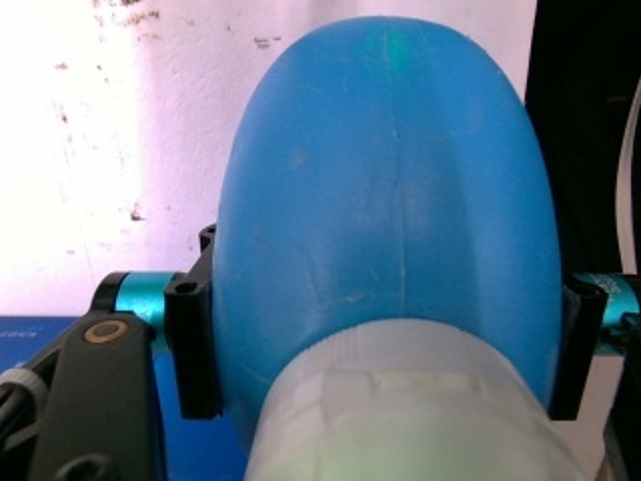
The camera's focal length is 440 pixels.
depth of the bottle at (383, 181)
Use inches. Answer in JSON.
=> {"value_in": 2.9}
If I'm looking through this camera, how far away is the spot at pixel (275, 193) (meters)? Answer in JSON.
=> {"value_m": 0.077}
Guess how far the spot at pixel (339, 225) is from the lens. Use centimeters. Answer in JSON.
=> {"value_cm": 7.3}
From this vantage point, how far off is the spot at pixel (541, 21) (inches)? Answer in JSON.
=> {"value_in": 13.2}
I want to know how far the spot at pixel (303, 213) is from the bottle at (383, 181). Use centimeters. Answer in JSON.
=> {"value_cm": 1.5}
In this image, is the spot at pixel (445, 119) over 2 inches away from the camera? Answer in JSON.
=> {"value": true}
